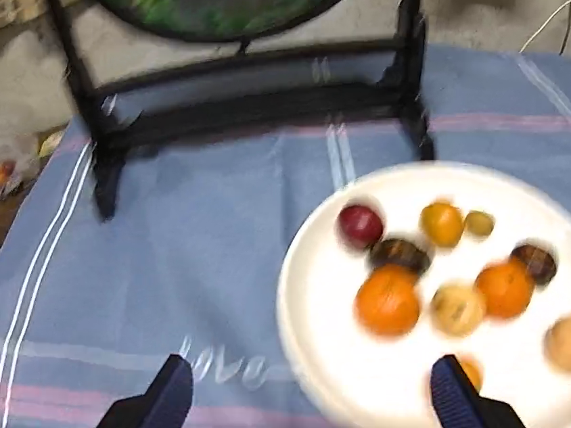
To be horizontally centred in the photo, the black stand near column 394, row 94 would need to move left.
Along the image's vertical axis, the black stand near column 394, row 94 is displaced from the white plate near column 368, row 382 in this direction: up.
The white plate near column 368, row 382 reaches the red fruit near column 360, row 226 after moving, by the camera's directions, 0.0 centimetres to the left, 10.4 centimetres up and 4.7 centimetres forward.
